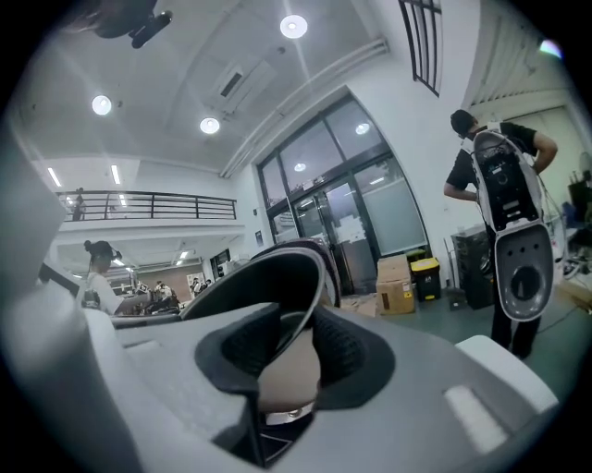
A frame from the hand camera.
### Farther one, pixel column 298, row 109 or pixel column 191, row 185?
pixel column 191, row 185

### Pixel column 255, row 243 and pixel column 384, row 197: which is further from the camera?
pixel column 255, row 243

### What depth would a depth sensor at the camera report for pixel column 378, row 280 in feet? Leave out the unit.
6.0

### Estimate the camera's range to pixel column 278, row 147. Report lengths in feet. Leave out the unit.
12.3

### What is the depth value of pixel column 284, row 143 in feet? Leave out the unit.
11.8

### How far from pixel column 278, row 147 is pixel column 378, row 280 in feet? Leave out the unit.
13.8

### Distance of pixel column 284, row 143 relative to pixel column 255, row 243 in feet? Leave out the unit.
10.1

